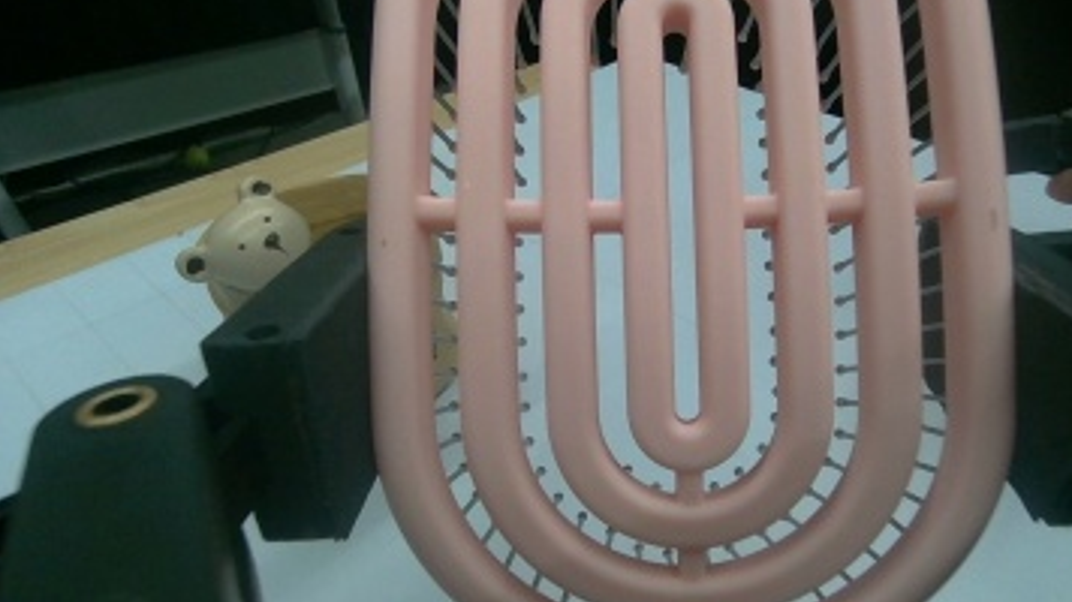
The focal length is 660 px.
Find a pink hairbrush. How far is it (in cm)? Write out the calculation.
Position in the image: (793, 561)
Opposite edges: (371, 291), (1010, 291)
Apparent size = 1010 - 371 = 639 px
Real size ~ 7.0 cm
Depth = focal length * real size / apparent size = 660 * 7.0 / 639 = 7.2 cm
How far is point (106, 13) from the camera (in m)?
1.334
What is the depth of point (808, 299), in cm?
7.1
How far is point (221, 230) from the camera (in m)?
0.183
